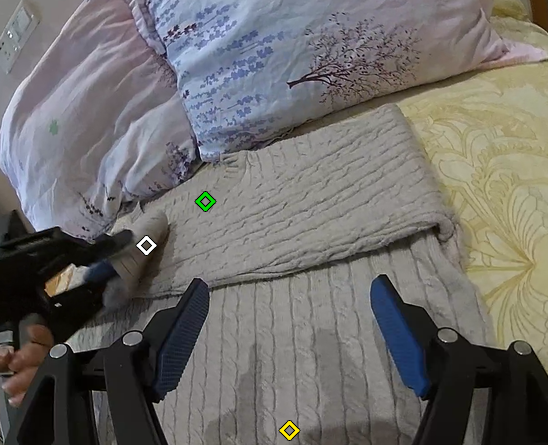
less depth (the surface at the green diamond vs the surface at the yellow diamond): the surface at the yellow diamond
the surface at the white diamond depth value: 10 in
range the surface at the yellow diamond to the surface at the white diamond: 9 in
